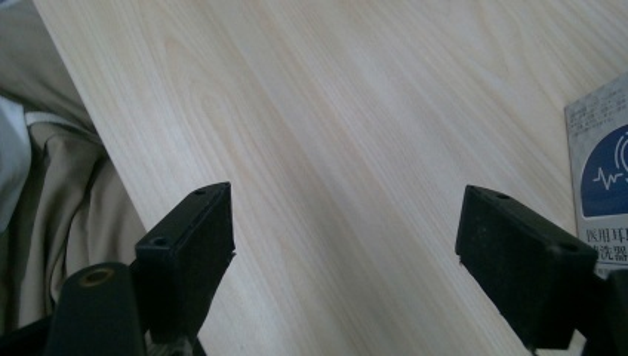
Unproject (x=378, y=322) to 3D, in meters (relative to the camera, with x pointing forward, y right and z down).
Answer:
(0.176, 0.036, 0.080)

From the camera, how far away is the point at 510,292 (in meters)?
0.076

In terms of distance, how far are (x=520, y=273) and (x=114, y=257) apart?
29.5 centimetres

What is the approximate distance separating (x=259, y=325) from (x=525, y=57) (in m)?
0.228

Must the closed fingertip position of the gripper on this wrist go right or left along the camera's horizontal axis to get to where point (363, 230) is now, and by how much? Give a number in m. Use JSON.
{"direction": "right", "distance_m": 0.020}

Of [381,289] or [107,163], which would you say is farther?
[107,163]

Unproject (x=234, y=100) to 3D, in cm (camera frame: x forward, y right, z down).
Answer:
(20.6, -5.0, -4.9)

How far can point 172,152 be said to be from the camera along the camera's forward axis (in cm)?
20.2

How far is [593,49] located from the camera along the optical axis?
199mm

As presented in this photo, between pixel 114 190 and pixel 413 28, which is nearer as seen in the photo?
pixel 413 28

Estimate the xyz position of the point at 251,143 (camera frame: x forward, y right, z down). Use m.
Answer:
(0.200, -0.039, -0.021)

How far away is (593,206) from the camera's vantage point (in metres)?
0.168

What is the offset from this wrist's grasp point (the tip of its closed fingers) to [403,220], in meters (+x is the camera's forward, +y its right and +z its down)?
(0.073, 0.043, 0.018)

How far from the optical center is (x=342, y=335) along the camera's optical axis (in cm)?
17.6

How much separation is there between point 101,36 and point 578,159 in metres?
0.311

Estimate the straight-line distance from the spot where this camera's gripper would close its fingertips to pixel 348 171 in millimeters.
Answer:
82

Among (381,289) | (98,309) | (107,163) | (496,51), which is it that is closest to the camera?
(98,309)

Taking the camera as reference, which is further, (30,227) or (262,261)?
(30,227)

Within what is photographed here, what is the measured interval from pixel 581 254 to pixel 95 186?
34.4 centimetres

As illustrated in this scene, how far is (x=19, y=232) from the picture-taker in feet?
0.872

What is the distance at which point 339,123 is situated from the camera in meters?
0.199

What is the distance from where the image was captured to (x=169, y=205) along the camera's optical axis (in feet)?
0.642

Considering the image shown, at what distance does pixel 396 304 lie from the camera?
0.177 meters

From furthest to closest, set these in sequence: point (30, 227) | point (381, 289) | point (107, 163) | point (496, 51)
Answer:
point (107, 163) → point (30, 227) → point (496, 51) → point (381, 289)

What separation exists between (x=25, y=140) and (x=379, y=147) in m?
0.307

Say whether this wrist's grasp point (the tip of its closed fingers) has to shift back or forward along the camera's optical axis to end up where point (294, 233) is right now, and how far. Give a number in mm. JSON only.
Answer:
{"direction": "forward", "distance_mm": 76}

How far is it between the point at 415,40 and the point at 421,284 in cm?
15.0
